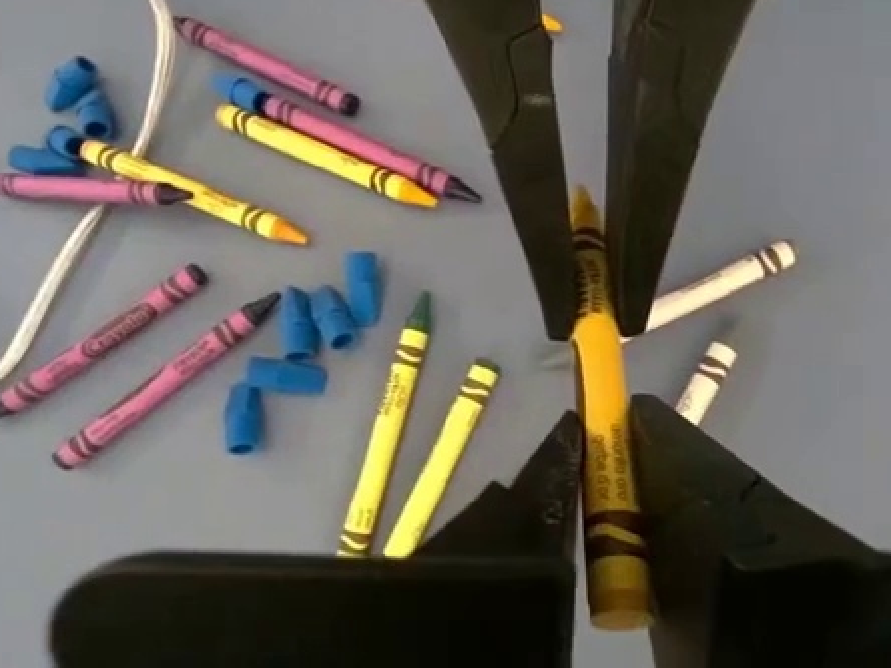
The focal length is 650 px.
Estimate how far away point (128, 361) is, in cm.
22.7
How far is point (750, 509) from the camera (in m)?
0.067
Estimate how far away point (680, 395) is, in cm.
20.6
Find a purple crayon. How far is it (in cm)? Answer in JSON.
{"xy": [22, 395], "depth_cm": 22.1}
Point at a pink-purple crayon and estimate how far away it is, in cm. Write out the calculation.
Location: (146, 397)
Endpoints: (58, 464), (277, 297)
Size in pixels = √((277 − 58)² + (464 − 297)²) = 275 px
True size ≈ 9.1 cm
Depth = focal length × true size ÷ size in pixels = 650 × 9.1 ÷ 275 = 21.5 cm
